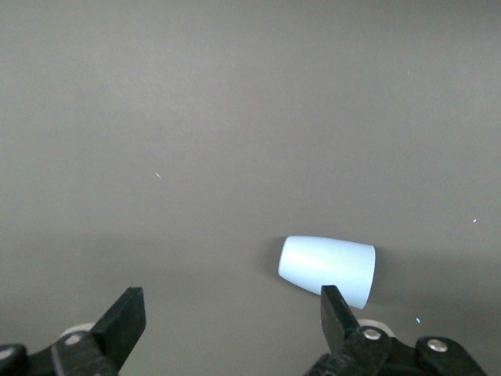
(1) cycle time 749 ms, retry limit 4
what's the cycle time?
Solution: 749 ms
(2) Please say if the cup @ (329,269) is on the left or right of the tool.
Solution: right
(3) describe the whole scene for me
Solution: A pale, cup-like object lies on its side on a mostly bare grey surface, with a few tiny light specks around it. Two black gripper fingers reach in from the bottom edge, and the right one overlaps the object slightly in the view.
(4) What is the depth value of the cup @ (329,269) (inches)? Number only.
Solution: 13.8
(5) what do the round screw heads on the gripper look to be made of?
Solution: They look like shiny silver metal.
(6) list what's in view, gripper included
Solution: A pale blue-white cup-shaped object and two black gripper fingers over a plain grey surface.
